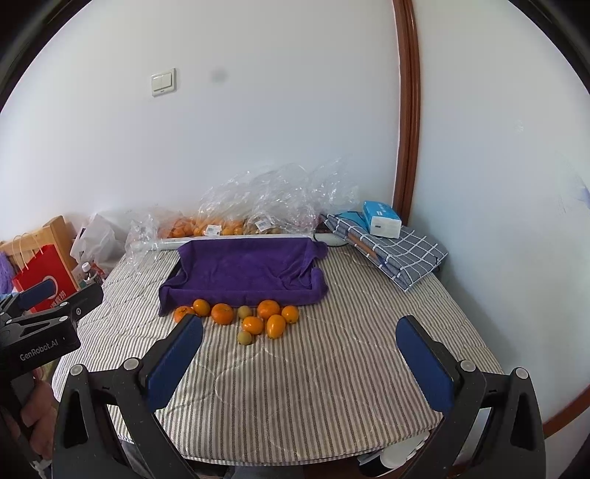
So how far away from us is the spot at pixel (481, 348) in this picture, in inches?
12.0in
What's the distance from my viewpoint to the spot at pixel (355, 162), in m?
0.704m
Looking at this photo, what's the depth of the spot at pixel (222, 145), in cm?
62.5cm
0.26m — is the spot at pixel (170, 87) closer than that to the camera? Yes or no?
no
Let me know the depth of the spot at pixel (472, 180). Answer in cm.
42.8cm
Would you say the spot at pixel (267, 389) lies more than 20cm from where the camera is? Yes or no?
yes
